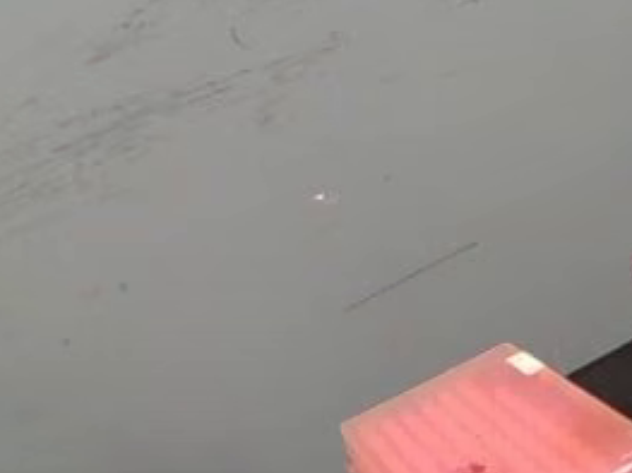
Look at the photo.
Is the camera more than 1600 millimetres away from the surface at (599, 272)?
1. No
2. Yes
1
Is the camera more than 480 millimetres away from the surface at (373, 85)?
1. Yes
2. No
1
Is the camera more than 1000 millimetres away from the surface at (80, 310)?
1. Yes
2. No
2
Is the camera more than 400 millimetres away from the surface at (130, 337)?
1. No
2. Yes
2
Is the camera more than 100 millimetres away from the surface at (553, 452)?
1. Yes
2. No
1
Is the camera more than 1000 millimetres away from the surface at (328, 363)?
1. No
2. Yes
1
